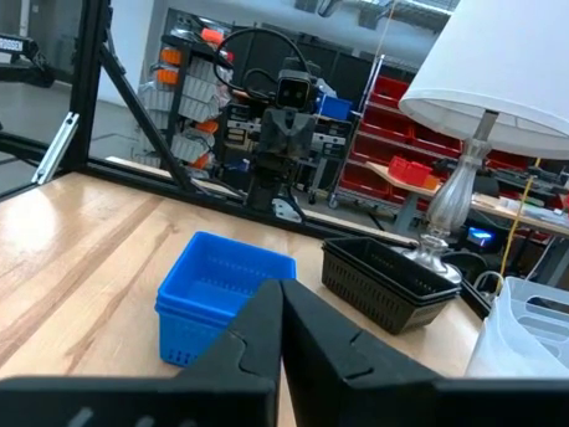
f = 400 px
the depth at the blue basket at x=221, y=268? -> About 0.448 meters.
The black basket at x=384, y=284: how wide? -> About 0.156 meters.
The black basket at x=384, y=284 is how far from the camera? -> About 0.478 meters.
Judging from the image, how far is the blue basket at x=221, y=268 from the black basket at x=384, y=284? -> About 0.196 meters.
